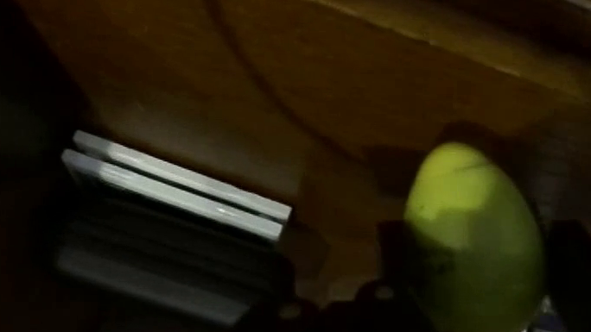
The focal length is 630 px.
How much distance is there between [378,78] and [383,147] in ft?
0.15

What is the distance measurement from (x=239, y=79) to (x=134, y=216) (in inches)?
4.68

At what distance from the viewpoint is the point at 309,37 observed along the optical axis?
0.18m

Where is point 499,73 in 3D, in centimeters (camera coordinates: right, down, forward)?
(5.5, -2.5, 16.6)

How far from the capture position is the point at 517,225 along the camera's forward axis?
0.15 meters

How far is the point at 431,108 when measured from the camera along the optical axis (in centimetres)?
19.4

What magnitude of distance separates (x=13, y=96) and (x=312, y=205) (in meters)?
0.14

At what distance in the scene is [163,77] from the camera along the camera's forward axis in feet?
0.78

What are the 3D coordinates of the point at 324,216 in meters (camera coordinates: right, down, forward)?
(0.015, 0.026, 0.321)

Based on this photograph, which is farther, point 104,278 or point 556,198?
point 104,278

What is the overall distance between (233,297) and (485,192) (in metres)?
0.16

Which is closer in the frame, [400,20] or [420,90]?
[400,20]

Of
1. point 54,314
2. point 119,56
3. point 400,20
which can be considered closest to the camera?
point 400,20

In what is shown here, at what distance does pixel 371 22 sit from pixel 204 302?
16.7cm

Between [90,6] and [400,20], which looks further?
[90,6]

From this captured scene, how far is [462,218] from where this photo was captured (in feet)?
0.50

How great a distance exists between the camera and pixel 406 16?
6.55 inches

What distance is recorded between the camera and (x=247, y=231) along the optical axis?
1.038 ft

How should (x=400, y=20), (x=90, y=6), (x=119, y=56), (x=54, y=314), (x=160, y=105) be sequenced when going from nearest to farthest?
1. (x=400, y=20)
2. (x=90, y=6)
3. (x=119, y=56)
4. (x=160, y=105)
5. (x=54, y=314)

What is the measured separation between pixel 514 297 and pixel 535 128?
0.191 ft

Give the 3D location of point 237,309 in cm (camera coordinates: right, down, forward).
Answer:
(-2.6, 6.4, 28.5)

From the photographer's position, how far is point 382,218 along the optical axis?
0.979ft

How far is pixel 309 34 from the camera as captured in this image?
0.18 metres
